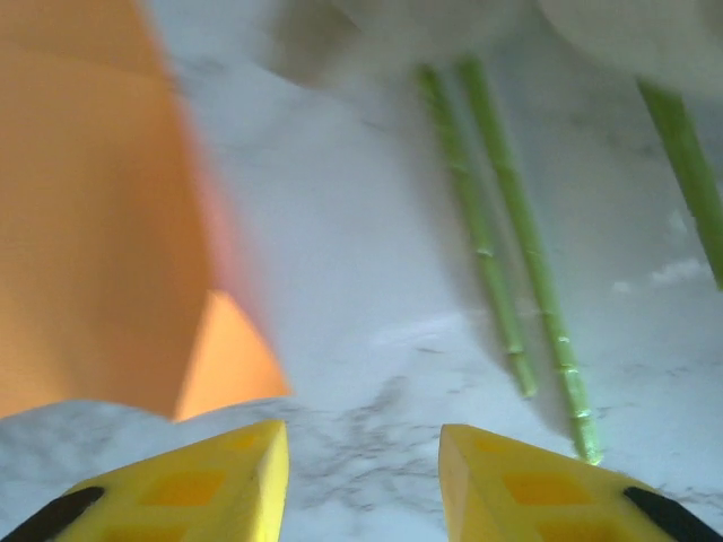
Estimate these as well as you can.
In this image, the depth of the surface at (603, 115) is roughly 9.3 cm.
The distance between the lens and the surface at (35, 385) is 24.0 cm.
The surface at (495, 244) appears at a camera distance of 11.3 cm.
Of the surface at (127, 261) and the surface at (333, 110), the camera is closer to the surface at (333, 110).
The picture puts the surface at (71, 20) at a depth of 13.4 cm.
